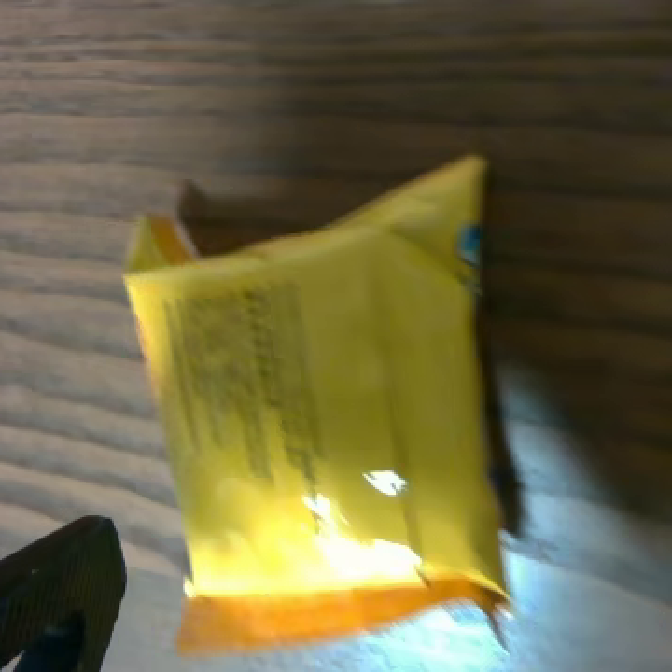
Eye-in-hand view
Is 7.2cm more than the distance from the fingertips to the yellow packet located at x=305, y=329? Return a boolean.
true
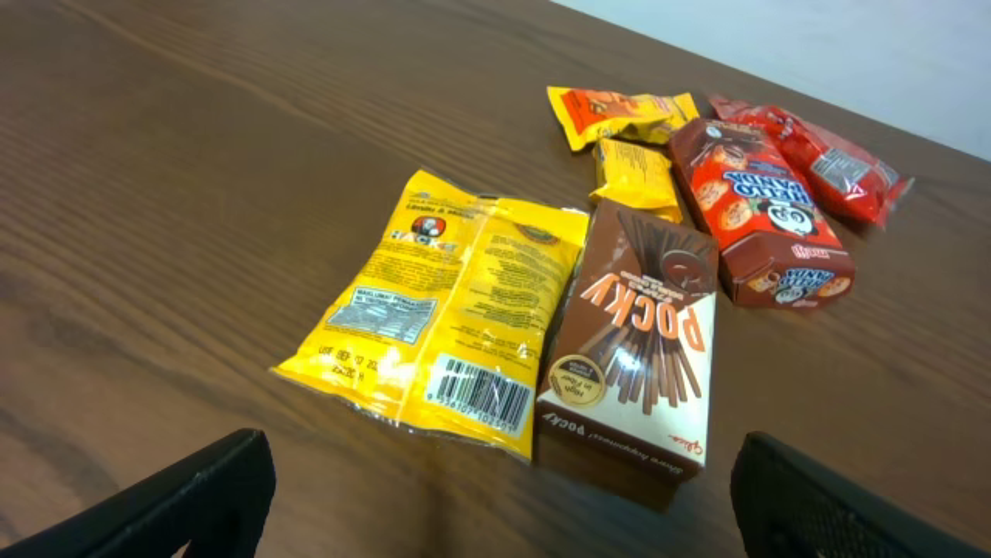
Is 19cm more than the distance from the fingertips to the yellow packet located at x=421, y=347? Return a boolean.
true
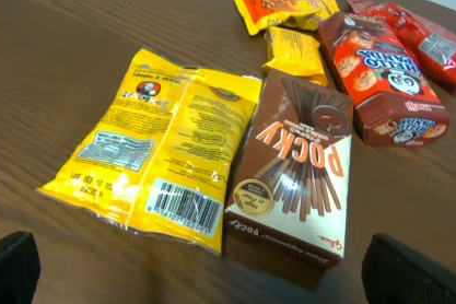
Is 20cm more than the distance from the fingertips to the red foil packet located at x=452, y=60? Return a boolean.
false
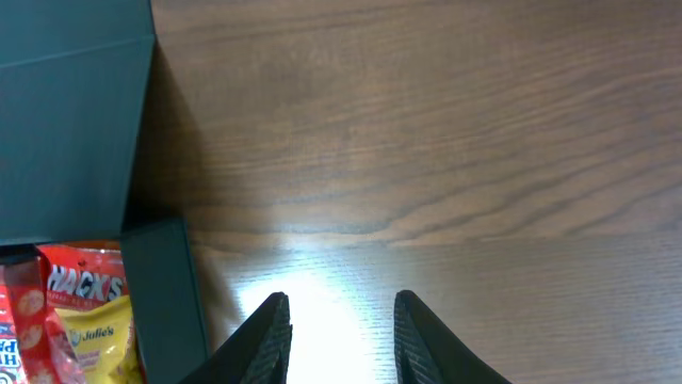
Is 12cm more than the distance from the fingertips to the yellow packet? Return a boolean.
false
